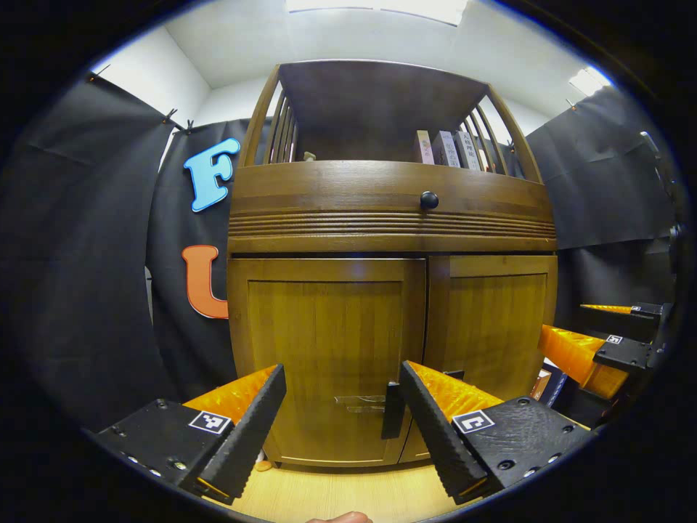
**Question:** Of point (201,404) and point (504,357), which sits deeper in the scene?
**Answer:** When point (201,404) and point (504,357) are compared by camera distance, the farther is point (504,357).

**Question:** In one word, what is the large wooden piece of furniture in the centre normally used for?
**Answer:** Storage

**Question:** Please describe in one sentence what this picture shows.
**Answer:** The picture shows a wooden cabinet with two doors, a drawer and an open upper shelf holding a few upright items, viewed between black and orange gripper fingers, with dark fabric and large decorative letters in the background.

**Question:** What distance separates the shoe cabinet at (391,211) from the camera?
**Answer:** The shoe cabinet at (391,211) appears at a camera distance of 286 mm.

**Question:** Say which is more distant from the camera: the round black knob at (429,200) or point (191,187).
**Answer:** Between the round black knob at (429,200) and point (191,187), the greater distance from the camera belongs to point (191,187).

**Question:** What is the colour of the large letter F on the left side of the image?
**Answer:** The letter F is blue.

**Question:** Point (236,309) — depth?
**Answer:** Point (236,309) is at a depth of 281 mm.

